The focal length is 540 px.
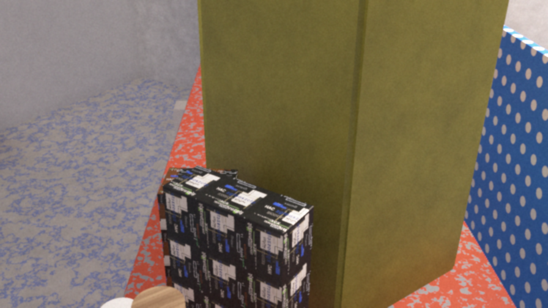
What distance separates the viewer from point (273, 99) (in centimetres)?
64.5

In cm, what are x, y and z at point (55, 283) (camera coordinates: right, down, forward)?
(-85.4, 50.9, 210.0)

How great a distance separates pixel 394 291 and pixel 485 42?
341 millimetres

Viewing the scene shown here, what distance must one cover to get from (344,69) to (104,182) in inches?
97.63

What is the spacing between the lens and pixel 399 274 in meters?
0.71

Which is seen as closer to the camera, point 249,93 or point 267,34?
point 267,34

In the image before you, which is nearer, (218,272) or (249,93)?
(218,272)

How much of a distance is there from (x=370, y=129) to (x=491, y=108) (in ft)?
2.88

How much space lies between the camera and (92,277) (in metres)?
2.14

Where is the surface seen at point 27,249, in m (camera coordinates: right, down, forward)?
(-1.052, 0.409, 2.291)

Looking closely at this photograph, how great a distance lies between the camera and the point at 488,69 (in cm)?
65.3

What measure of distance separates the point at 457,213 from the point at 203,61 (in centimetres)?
41.5

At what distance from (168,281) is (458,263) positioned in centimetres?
43.2

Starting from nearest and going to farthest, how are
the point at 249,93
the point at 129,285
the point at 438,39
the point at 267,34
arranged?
the point at 438,39, the point at 267,34, the point at 249,93, the point at 129,285

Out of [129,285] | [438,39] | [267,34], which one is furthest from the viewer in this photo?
[129,285]

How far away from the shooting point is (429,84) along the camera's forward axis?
0.59m

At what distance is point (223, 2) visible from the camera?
2.229ft

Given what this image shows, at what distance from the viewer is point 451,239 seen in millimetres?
762

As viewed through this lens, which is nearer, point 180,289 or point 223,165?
point 180,289

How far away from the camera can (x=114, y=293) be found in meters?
2.06

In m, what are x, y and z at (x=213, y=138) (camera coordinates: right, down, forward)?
(-0.090, -0.023, 0.803)

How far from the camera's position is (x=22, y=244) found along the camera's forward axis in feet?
7.61

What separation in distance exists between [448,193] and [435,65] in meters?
0.20
